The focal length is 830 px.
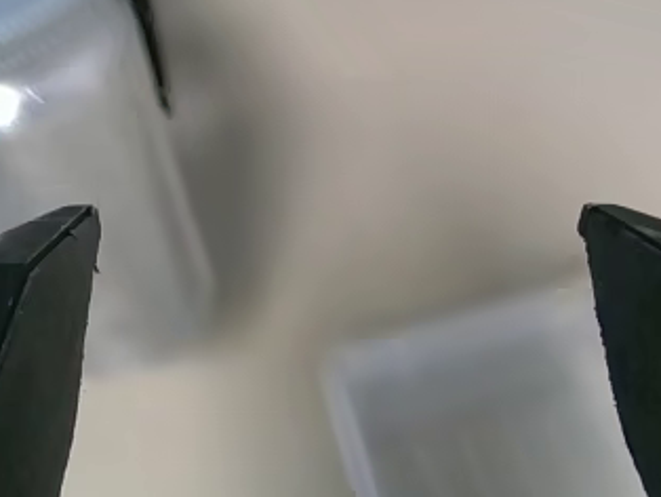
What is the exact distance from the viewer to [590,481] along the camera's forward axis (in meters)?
0.24

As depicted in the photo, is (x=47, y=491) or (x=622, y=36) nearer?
(x=47, y=491)

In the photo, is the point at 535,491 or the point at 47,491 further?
the point at 535,491

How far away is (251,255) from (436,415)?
88mm

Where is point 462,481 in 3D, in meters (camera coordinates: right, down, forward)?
(0.037, 0.065, 0.242)

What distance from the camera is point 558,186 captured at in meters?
0.30

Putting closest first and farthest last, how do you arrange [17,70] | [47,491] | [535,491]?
[47,491] → [17,70] → [535,491]

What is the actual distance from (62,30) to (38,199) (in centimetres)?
3.8

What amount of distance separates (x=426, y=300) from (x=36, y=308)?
0.19m

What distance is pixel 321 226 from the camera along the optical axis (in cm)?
30.3

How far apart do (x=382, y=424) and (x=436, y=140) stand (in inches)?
4.70

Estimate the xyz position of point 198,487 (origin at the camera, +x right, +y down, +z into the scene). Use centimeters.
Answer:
(-3.9, 7.0, 24.6)

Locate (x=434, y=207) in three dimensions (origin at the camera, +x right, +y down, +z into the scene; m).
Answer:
(0.037, -0.015, 0.303)

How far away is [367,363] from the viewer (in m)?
0.27

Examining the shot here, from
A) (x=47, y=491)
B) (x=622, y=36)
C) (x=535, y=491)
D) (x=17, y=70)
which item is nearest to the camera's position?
(x=47, y=491)

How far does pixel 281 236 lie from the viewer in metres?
0.30

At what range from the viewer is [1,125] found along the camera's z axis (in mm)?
141

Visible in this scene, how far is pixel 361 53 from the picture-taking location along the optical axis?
1.171ft

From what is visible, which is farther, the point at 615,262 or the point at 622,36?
the point at 622,36

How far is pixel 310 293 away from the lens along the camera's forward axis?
285mm

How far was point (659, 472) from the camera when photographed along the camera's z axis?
10.0cm

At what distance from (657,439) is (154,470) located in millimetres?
180

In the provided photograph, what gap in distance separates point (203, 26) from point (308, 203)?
0.12m
